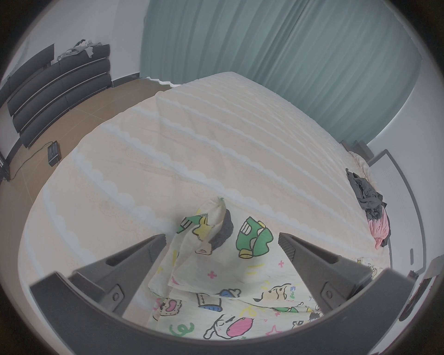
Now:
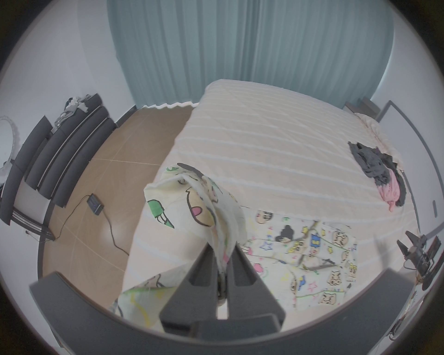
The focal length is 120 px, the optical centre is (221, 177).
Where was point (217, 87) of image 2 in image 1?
[227, 74]
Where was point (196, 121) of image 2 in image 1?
[194, 84]
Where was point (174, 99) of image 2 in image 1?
[179, 80]
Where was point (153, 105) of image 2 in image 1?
[156, 79]
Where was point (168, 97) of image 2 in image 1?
[175, 77]
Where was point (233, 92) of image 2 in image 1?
[243, 83]
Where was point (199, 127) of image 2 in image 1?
[194, 88]
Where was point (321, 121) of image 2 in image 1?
[323, 141]
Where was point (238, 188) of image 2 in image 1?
[222, 156]
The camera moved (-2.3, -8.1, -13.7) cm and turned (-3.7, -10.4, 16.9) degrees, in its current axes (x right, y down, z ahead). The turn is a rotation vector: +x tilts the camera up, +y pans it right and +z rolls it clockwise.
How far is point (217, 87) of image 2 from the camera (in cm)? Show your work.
In image 1: (227, 74)
Lens distortion: too large to triangulate
Depth ≈ 76.5 cm
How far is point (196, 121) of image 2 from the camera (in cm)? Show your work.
In image 1: (194, 84)
Lens distortion: too large to triangulate
Depth ≈ 50.5 cm
